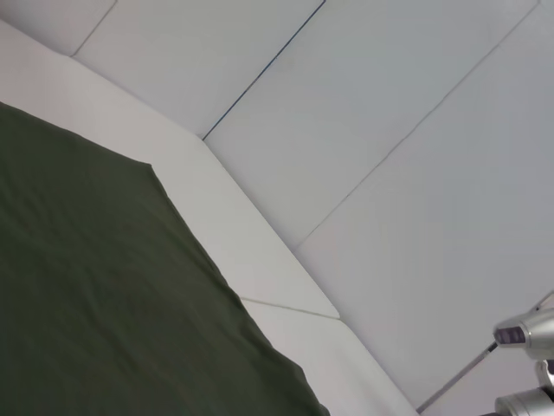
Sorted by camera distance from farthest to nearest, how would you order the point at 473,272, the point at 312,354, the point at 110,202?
the point at 473,272 → the point at 312,354 → the point at 110,202

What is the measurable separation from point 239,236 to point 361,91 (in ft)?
1.403

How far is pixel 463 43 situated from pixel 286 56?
1.290ft

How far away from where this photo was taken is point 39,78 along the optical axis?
0.761 metres

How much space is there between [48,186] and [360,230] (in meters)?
0.648

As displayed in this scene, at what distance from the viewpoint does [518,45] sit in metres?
0.964

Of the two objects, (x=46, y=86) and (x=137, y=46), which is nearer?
(x=46, y=86)

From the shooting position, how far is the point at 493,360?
2.847 ft

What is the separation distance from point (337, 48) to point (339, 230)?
0.406 metres

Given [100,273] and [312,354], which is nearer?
[100,273]

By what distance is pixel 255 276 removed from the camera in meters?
0.807

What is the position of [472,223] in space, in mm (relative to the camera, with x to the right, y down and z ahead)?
(353, 21, 933)

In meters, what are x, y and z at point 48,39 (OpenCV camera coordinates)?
(-0.383, -0.297, 0.919)

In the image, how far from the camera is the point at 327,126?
1.127 m

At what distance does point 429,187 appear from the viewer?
98.6 centimetres

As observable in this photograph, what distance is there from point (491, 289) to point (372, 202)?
0.268 metres

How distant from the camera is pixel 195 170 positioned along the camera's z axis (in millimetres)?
1016

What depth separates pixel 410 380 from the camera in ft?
3.036

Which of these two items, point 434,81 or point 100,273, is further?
point 434,81

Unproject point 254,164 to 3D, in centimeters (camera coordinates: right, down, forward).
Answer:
(-3.7, -10.8, 120.5)

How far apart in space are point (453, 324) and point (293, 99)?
0.586 m

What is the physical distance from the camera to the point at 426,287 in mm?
948

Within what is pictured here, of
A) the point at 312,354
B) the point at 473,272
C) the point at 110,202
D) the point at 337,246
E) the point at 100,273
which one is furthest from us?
the point at 337,246
